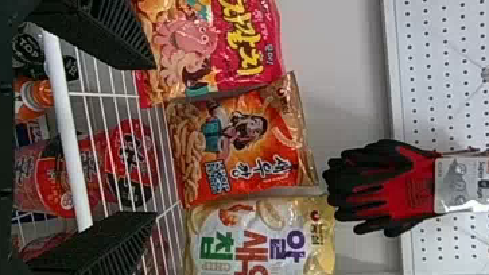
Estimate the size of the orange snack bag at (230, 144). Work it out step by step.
Actual size ≈ 20.2 cm
Edge pixels: (175, 157), (304, 129)
Size in pixels = √((304 − 175)² + (157 − 129)²) = 132 px
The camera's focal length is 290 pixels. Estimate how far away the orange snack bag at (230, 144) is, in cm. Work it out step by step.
Distance = focal length × actual size / size in pixels = 290 × 20.2 / 132 = 44.4 cm
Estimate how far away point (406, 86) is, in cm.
44.6
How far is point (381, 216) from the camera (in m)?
0.394
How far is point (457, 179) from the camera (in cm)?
38.9
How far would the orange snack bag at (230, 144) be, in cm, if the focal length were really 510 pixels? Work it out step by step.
Distance = focal length × actual size / size in pixels = 510 × 20.2 / 132 = 78.0 cm
